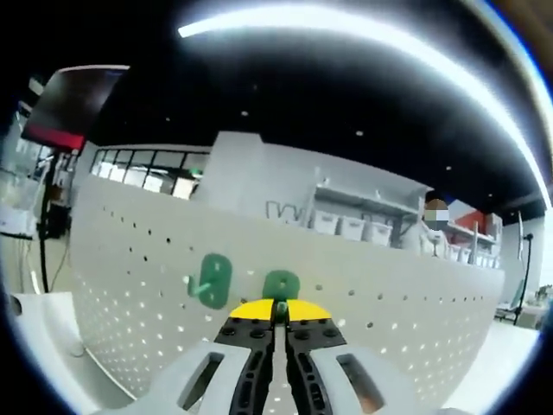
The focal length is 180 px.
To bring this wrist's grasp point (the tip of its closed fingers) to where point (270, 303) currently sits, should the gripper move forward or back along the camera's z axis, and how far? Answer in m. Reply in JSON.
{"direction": "back", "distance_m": 0.029}

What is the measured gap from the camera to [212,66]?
1.599m

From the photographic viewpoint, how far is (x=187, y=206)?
13.7 cm

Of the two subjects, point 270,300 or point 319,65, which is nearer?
point 270,300

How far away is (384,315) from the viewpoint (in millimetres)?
113

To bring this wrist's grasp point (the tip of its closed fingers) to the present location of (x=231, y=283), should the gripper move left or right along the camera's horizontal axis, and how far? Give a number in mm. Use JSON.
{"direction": "left", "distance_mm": 47}

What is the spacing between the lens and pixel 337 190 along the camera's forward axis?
2.094 m

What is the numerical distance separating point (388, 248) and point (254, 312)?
0.106 meters

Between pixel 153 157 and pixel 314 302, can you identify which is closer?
pixel 314 302

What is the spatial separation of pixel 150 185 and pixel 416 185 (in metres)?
5.567

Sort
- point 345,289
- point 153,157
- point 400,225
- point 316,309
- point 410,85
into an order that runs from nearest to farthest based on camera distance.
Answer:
point 316,309 → point 345,289 → point 410,85 → point 400,225 → point 153,157

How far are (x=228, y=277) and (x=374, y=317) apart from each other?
119 mm

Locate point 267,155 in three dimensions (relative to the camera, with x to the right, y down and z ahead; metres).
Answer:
(-0.198, -0.953, 2.874)

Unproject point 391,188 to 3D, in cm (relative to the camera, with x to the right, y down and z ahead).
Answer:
(188.4, -41.7, 264.6)

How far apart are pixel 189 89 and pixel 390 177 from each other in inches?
138.34

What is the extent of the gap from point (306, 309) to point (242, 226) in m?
0.073

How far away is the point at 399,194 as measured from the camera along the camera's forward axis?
2.610 metres

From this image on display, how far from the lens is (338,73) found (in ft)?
4.809

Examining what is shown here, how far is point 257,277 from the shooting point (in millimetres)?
125

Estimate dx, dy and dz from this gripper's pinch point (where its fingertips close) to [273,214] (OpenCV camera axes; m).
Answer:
(-0.100, -0.039, 2.539)

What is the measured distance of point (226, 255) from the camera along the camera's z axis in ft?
0.423

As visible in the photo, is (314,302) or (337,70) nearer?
(314,302)

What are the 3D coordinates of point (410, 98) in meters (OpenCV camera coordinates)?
(1.519, -1.339, 1.385)

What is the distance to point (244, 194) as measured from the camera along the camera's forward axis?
8.921 ft

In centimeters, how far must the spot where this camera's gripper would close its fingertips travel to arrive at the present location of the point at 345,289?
3.7

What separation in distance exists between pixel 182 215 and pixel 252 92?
2460 mm

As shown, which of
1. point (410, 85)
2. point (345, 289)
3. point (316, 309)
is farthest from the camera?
point (410, 85)
